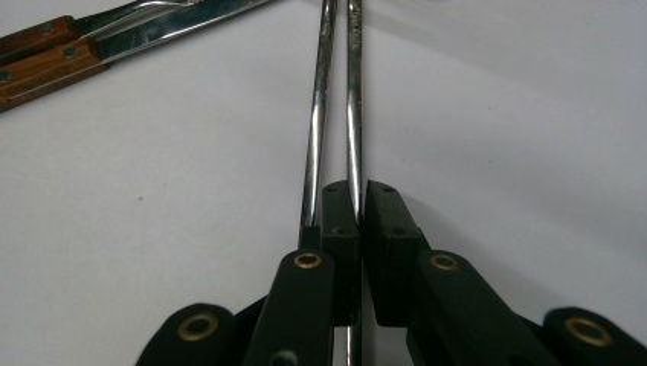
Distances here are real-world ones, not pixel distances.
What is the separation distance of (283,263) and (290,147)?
0.215 ft

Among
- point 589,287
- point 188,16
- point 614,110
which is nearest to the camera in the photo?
point 589,287

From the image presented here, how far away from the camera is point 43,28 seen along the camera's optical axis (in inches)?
5.65

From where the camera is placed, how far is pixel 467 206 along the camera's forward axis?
0.113m

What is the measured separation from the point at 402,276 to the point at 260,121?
0.084m

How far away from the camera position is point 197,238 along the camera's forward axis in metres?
0.114

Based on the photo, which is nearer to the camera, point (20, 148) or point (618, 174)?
point (618, 174)

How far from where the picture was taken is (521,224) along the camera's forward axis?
0.109m

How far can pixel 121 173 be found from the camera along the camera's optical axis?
12.5 centimetres

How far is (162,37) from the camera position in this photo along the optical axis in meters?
0.145

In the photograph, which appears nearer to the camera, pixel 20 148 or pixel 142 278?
pixel 142 278

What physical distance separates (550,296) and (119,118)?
168 millimetres

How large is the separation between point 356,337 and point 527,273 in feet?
0.196

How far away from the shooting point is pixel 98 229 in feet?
0.385

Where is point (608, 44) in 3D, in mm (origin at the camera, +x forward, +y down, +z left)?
(135, -56, -116)

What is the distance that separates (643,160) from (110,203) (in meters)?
0.189

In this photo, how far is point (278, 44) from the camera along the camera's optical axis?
0.144 metres

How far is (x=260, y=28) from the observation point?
0.148 m

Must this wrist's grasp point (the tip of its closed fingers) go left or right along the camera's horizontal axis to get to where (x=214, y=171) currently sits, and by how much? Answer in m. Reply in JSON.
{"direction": "left", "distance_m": 0.049}

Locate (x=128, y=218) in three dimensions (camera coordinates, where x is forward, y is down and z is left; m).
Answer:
(0.118, 0.013, 0.069)

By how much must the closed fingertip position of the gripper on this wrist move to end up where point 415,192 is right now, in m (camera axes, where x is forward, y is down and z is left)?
(0.003, -0.003, -0.024)

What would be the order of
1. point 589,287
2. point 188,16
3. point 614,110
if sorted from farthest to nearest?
point 188,16, point 614,110, point 589,287

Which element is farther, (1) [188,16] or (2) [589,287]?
(1) [188,16]

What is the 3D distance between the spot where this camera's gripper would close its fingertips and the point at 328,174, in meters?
0.013

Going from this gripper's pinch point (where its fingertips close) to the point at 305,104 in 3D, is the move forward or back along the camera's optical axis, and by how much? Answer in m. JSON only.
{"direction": "forward", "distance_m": 0.020}

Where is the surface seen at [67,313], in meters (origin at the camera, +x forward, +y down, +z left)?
(0.107, 0.043, 0.083)

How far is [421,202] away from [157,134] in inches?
4.09
